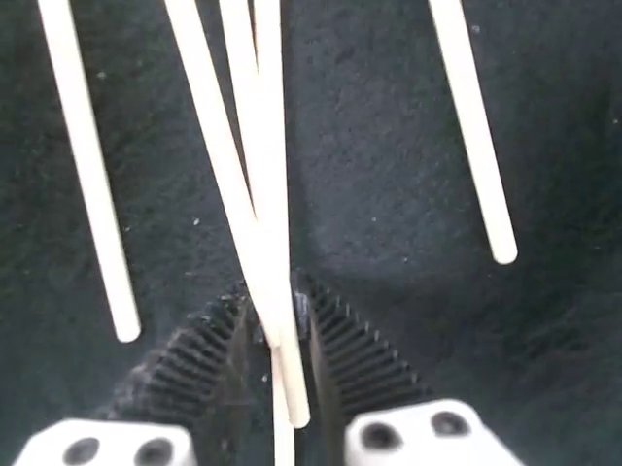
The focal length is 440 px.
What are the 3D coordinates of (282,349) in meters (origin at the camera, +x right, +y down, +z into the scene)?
(-0.007, 0.034, 0.124)

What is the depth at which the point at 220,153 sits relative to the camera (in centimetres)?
11.3

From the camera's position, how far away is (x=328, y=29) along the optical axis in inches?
4.27

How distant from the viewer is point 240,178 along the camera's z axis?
0.12m

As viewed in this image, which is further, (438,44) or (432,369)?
(432,369)

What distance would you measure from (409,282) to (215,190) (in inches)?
2.38

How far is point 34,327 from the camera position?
12.7 centimetres

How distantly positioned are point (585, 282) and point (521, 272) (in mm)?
20

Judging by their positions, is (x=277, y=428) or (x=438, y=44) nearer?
(x=438, y=44)

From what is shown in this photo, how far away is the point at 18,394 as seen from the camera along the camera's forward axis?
13.2cm

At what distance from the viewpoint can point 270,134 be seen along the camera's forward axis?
0.11m

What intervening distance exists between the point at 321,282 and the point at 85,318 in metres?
0.07

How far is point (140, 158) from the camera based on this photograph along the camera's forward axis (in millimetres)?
115

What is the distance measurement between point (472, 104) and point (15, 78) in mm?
115

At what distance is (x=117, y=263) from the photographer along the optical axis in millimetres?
121

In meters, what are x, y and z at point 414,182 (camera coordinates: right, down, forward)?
(0.029, -0.012, 0.119)

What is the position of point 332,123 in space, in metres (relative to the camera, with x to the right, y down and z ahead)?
(0.007, -0.027, 0.114)

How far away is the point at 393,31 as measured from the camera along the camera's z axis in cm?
10.9

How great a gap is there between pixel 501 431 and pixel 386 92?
112 mm

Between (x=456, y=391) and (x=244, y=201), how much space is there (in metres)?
0.09
